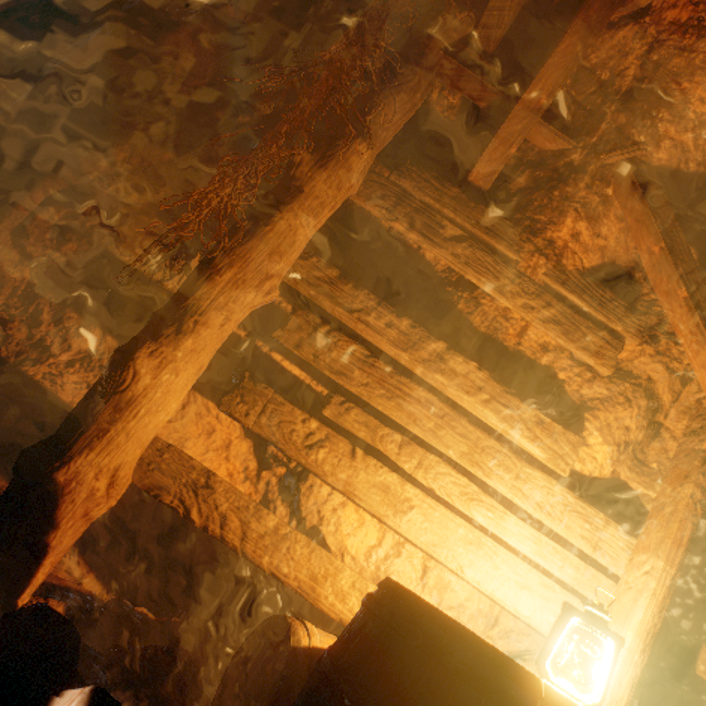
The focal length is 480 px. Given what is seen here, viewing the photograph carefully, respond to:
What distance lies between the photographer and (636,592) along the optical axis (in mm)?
2371

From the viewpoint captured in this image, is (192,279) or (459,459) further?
(459,459)

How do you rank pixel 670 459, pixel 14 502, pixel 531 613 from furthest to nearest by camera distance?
pixel 670 459 → pixel 531 613 → pixel 14 502

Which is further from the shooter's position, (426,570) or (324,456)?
(426,570)

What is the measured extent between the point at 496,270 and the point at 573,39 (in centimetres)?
130

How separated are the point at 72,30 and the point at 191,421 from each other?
8.00 ft

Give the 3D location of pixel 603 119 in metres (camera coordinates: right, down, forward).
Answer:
(1.51, -1.40, 3.02)

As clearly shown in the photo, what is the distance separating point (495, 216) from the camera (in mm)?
3156

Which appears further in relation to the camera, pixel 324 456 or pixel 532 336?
pixel 532 336

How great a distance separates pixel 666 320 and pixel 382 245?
6.05 ft

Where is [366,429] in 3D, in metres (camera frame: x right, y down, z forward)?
(0.07, 0.42, 2.60)

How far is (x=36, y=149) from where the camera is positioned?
2958 millimetres

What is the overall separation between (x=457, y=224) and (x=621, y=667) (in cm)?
253

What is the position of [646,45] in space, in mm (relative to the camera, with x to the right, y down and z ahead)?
(1636, -1707, 2822)

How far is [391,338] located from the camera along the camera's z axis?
276 centimetres

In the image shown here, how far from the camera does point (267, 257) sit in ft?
8.00

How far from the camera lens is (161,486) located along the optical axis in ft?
7.52

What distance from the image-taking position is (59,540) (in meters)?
1.95

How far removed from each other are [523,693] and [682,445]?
79.5 inches

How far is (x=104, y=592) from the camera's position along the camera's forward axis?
272 cm

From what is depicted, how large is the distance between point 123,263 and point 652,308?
3.38m

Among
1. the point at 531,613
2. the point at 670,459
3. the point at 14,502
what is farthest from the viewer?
the point at 670,459

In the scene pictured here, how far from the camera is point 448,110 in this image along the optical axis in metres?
3.48
